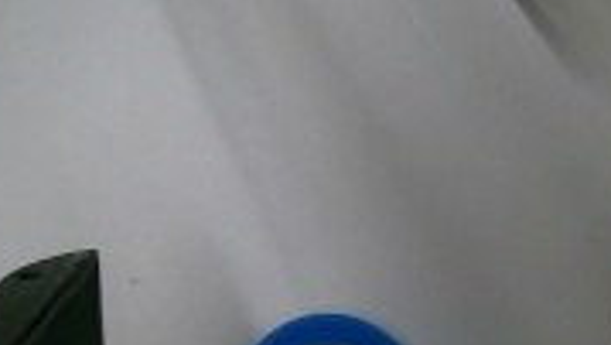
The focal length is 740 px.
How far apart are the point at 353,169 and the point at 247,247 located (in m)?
0.02

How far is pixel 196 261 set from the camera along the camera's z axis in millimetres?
129

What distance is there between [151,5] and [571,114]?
85 millimetres

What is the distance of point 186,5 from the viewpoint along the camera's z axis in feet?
0.51

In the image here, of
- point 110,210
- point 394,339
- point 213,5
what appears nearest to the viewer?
point 394,339

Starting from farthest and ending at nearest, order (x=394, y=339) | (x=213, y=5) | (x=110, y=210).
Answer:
(x=213, y=5) → (x=110, y=210) → (x=394, y=339)

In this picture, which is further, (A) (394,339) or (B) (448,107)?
(B) (448,107)

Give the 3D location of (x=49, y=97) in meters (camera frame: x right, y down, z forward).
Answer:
(-0.050, -0.014, 0.146)

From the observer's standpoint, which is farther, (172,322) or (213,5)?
(213,5)

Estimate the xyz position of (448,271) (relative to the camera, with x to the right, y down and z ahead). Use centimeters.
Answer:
(2.4, 1.7, 12.6)

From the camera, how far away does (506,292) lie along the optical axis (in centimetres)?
12.3

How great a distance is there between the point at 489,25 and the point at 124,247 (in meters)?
0.08

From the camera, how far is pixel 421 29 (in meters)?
0.15

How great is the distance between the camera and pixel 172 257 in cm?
12.9

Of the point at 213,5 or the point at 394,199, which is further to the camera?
the point at 213,5

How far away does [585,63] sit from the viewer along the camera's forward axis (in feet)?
0.47

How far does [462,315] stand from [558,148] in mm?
37

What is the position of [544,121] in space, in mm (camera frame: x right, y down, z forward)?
(44, -9, 138)

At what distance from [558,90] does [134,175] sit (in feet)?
0.26

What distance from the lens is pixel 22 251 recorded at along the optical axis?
13.1 centimetres

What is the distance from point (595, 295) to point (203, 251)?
67 mm

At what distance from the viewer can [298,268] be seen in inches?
5.00

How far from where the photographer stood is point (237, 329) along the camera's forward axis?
0.402 feet
